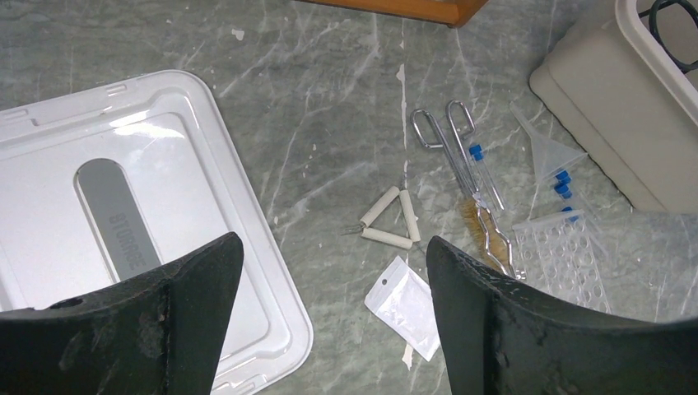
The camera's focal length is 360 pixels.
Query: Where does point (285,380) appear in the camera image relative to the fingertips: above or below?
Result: below
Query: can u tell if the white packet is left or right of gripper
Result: right
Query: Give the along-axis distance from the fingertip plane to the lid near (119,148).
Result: 13.7cm
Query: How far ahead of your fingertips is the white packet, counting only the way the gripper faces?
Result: 6.9cm
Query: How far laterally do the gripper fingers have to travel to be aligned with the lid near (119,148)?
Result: 18.6cm left
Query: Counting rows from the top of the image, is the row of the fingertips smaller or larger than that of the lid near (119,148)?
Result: larger
